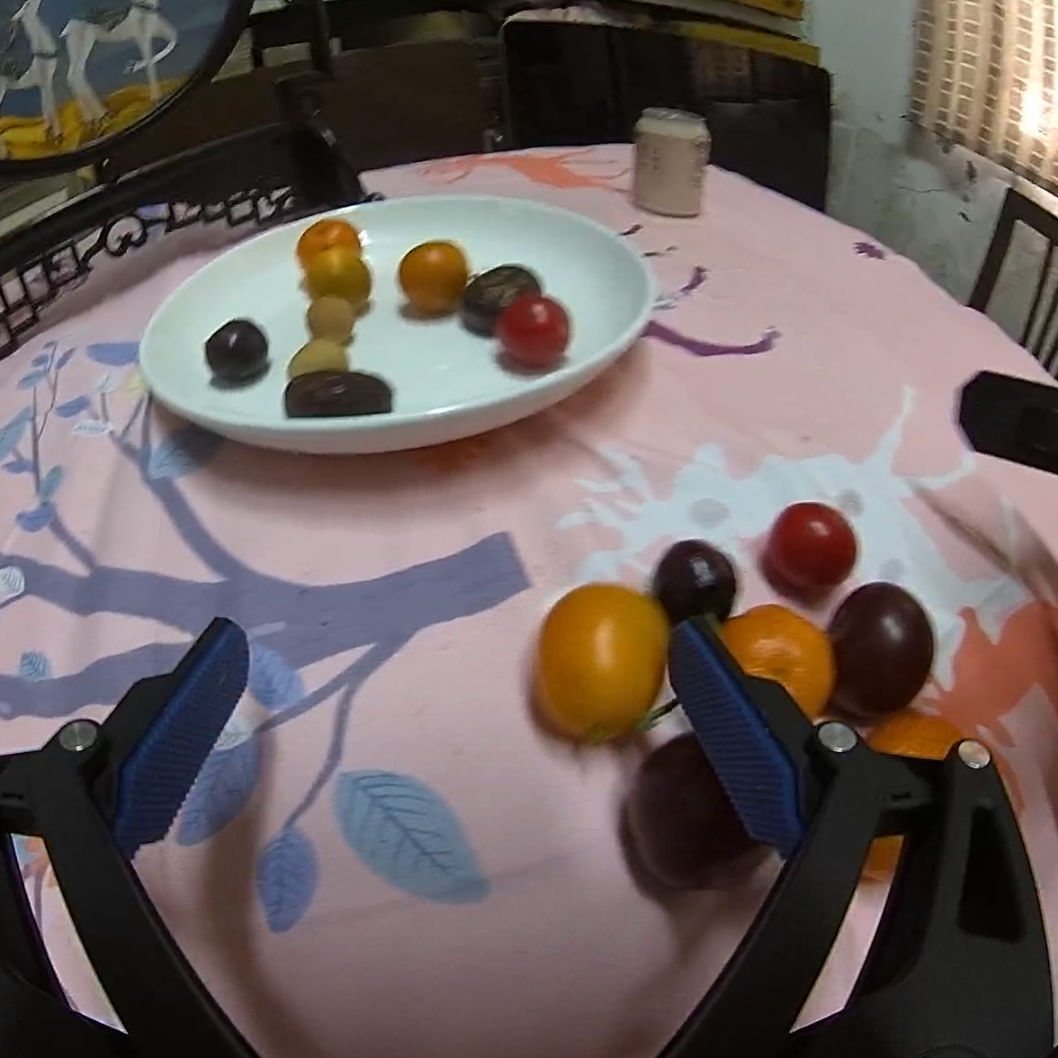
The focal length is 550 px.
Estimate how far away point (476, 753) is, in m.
0.13
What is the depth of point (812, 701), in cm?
10.9
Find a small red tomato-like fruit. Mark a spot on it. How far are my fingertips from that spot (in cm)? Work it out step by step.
Where the fingertips would meet: at (455, 611), depth ≈ 13.1 cm
Small red tomato-like fruit: at (533, 328), depth ≈ 21.8 cm
Ahead = object depth − fingertip depth = 21.8 − 13.1 = 8.7 cm
Right of the fingertips ≈ 3.2 cm
Down from the fingertips ≈ -9.1 cm
Total distance = √(ahead² + right² + down²) = √(8.7² + 3.2² + (-9.1)²) = 13.0 cm
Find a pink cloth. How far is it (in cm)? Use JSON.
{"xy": [389, 873], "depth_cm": 10.7}
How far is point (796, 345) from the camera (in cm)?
26.1
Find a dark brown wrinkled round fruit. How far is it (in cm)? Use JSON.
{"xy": [688, 832], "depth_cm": 8.6}
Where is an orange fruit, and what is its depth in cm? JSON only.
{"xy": [778, 645], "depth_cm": 11.6}
